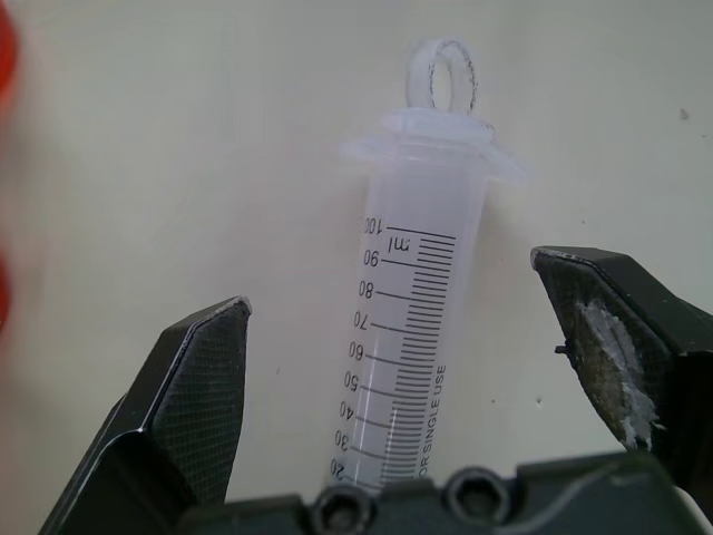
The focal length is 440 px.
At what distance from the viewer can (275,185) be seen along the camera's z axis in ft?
0.513

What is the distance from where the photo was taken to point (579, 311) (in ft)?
0.271

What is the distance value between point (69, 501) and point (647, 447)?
80 millimetres

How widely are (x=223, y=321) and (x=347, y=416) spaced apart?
0.203ft

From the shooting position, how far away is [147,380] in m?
0.068

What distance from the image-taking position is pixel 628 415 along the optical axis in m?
0.070

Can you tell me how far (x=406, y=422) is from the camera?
0.129 m

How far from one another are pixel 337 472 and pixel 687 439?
98 mm

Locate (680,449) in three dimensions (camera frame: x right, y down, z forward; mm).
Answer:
(46, 26, 61)

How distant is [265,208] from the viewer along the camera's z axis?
15.6 cm

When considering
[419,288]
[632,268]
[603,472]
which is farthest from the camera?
[419,288]

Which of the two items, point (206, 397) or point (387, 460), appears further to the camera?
point (387, 460)

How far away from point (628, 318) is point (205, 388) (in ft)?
0.228

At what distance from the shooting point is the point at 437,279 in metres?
0.125

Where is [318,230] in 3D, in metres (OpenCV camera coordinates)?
(-0.011, -0.012, 0.153)

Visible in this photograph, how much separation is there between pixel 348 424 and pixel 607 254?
87mm

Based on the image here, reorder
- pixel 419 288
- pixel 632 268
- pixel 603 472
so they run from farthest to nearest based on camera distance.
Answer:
pixel 419 288
pixel 632 268
pixel 603 472

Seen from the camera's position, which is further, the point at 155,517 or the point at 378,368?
the point at 378,368

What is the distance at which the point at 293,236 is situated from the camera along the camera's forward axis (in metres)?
0.154

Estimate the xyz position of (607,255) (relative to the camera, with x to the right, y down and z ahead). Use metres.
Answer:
(0.047, -0.002, 0.081)

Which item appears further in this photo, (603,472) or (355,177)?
(355,177)

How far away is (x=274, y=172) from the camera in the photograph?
157 mm

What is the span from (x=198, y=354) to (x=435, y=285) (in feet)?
0.231
